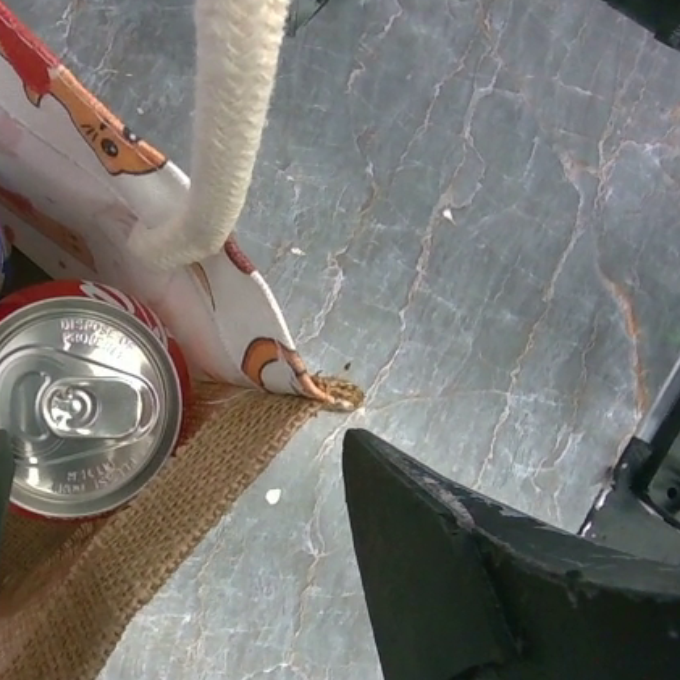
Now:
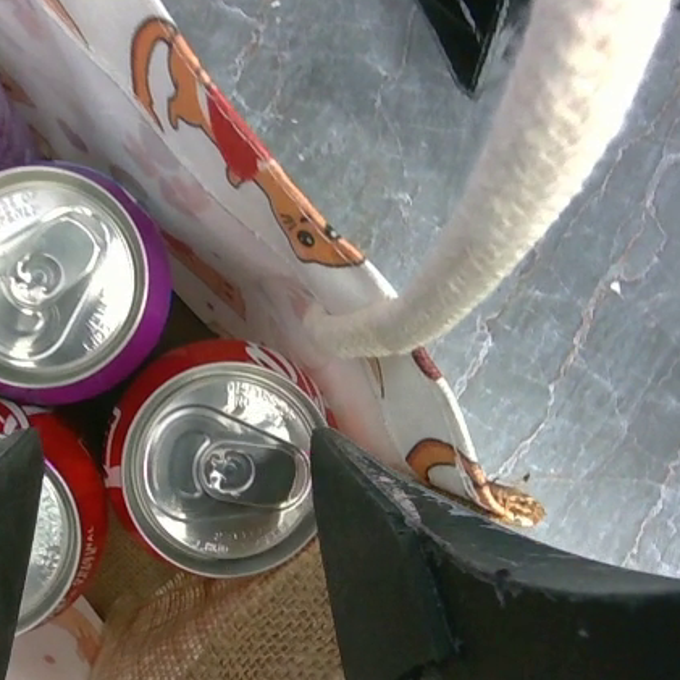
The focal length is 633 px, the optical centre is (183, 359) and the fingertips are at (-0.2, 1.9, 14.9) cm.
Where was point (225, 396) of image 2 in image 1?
[60, 333]
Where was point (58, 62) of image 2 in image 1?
out of view
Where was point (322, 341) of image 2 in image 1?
[145, 256]
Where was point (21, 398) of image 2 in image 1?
out of view
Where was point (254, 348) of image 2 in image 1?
[89, 285]
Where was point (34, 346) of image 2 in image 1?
out of view
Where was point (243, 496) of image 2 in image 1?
[90, 431]
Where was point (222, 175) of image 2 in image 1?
[22, 95]
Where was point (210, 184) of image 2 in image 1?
[15, 110]
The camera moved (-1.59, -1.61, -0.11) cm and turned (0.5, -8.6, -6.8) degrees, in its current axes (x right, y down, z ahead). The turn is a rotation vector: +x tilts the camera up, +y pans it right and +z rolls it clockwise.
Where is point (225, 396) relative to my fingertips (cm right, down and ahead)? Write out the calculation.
In image 1: (60, 333)
Lens distortion: small
With the camera's turn undone = (60, 333) rotated by (-0.5, 8.6, 6.8) degrees = (160, 330)
Shift in y = 330 - 396 = -66 px
Pixels from centre = 330 - 359 = -29 px
Depth = (focal length * move down - pixels from centre * move ahead) / shift = (633 * (-1.61) - (-29) * (-0.11)) / (-66) = (-1019.13 - 3.19) / (-66) = -1022.32 / (-66) = 15.5 cm
Right of the camera = (x - centre x) * depth / focal length = (225 - 183) * 15.5 / 633 = 1.0 cm
Down from the camera = (y - centre y) * depth / focal length = (396 - 359) * 15.5 / 633 = 0.9 cm
Offset = (right, down, depth) - fingertips = (1.0, 0.9, 15.5) - (-0.2, 1.9, 14.9) = (1.2, -1.0, 0.6) cm
Would closing now pinch that exact spot? maybe
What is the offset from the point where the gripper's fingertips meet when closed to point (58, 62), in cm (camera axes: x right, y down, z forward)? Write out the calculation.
In image 1: out of view, so can't triangulate
Depth by eye: about 15.8 cm
Right of the camera = (x - centre x) * depth / focal length = (58 - 183) * 15.8 / 633 = -3.1 cm
Down from the camera = (y - centre y) * depth / focal length = (62 - 359) * 15.8 / 633 = -7.4 cm
Offset = (right, down, depth) - fingertips = (-3.1, -7.4, 15.8) - (-0.2, 1.9, 14.9) = (-2.9, -9.3, 0.9) cm
Would closing now pinch that exact spot? no
